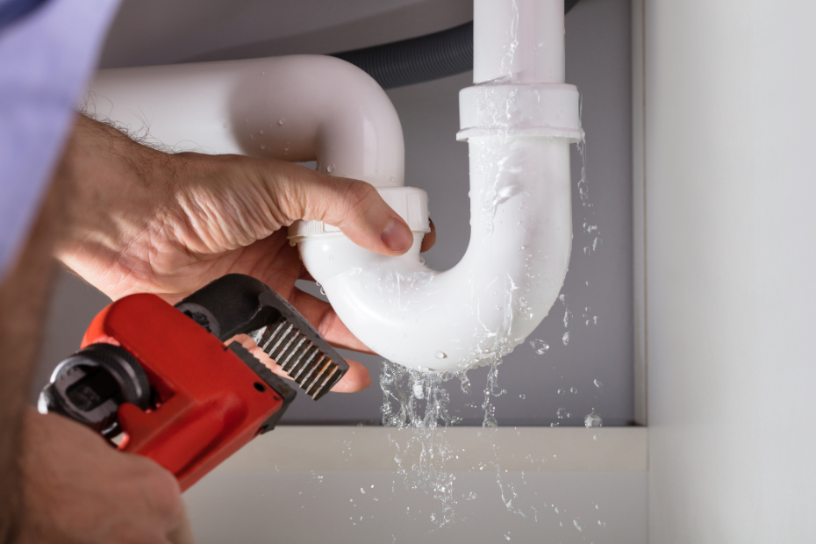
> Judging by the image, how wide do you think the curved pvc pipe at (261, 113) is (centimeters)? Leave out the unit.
4.7
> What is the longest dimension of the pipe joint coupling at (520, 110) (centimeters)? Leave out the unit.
4.9
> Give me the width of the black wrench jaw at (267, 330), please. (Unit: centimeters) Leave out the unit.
2.1
